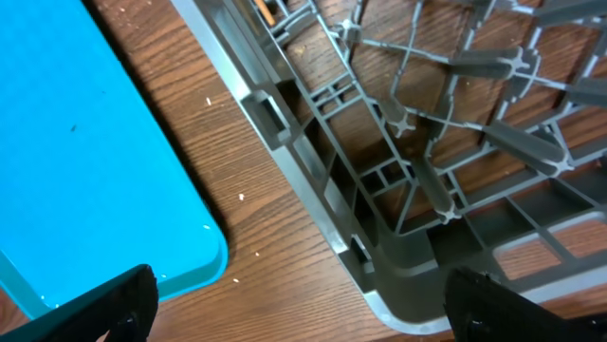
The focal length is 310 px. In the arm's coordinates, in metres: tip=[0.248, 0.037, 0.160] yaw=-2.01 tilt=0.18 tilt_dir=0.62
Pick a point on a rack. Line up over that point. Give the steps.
Rack: at (313, 161)
Going straight down, the gripper lands at: (322, 193)
Gap right in the image ≈ -0.008 m
Gap up in the image ≈ 0.010 m
Image right, in the arm's axes = (cos(yaw), sin(yaw)) = (cos(-2.01), sin(-2.01)) = (-0.425, -0.905)
Image up, in the arm's axes = (-sin(yaw), cos(yaw)) = (0.905, -0.425)
Move = gap right * image right + gap up * image up = -0.008 * (-0.425, -0.905) + 0.010 * (0.905, -0.425) = (0.012, 0.003) m
Goal = tip + move = (0.248, 0.037) + (0.012, 0.003) = (0.260, 0.040) m
Length of the move = sqrt(0.012^2 + 0.003^2) = 0.012 m
Lined up already (within 0.02 m)? 0.012 < 0.02, so yes
